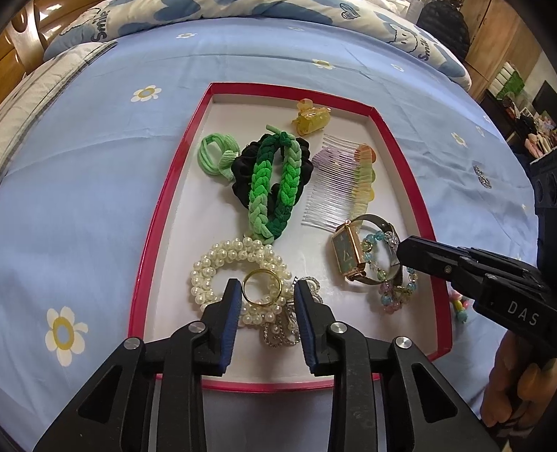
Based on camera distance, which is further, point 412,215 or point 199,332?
point 412,215

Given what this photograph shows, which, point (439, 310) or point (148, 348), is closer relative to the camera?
point (148, 348)

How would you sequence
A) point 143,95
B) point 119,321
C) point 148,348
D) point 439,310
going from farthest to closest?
point 143,95, point 439,310, point 119,321, point 148,348

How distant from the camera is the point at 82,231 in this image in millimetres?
131

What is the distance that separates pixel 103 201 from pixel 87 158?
7.9 centimetres

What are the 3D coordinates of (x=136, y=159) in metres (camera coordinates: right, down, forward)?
(-0.135, -0.065, 0.174)

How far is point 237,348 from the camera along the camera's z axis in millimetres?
117

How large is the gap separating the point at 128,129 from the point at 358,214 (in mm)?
258

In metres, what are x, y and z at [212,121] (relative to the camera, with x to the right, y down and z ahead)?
(-0.070, -0.115, 0.213)

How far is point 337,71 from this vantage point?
32.8 cm

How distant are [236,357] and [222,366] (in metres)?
0.06

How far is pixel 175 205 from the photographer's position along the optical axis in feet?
0.50

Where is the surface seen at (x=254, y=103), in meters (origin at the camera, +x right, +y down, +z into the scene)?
(-0.028, -0.150, 0.237)

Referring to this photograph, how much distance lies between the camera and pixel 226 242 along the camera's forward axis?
135 millimetres

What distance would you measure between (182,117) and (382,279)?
0.25 m

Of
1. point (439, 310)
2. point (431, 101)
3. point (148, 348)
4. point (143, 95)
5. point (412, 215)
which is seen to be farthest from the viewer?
point (431, 101)

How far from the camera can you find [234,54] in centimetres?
30.7

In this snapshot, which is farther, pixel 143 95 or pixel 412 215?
pixel 143 95

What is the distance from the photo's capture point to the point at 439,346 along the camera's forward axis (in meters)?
0.12

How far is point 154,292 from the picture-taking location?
120mm

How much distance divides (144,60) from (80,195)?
0.33 metres

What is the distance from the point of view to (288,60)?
32.0 centimetres

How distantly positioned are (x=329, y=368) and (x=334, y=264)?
3.84 inches
